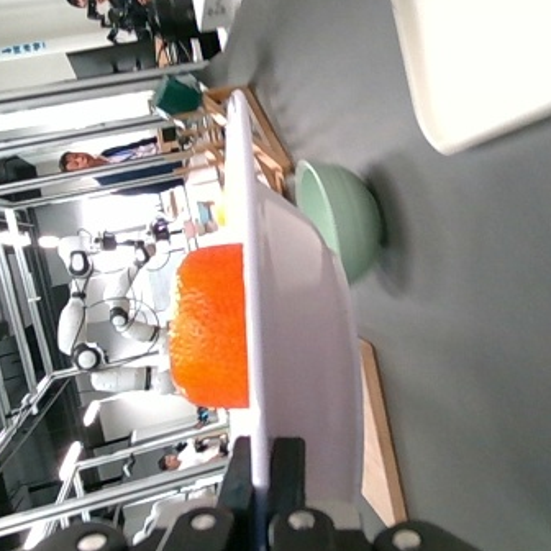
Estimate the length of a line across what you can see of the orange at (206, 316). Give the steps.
Physical span ≈ 5.3 cm
Edge pixels: (203, 248), (210, 407)
Span in pixels = √((210 − 203)² + (407 − 248)²) = 159 px
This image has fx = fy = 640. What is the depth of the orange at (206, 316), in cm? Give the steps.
Distance from the camera = focal length × physical span ÷ span in pixels = 640 × 5.3 ÷ 159 = 21.3 cm
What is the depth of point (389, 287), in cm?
62.5
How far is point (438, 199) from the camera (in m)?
0.472
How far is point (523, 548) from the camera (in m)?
0.459
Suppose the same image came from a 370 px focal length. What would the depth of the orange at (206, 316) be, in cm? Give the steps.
Distance from the camera = focal length × physical span ÷ span in pixels = 370 × 5.3 ÷ 159 = 12.3 cm
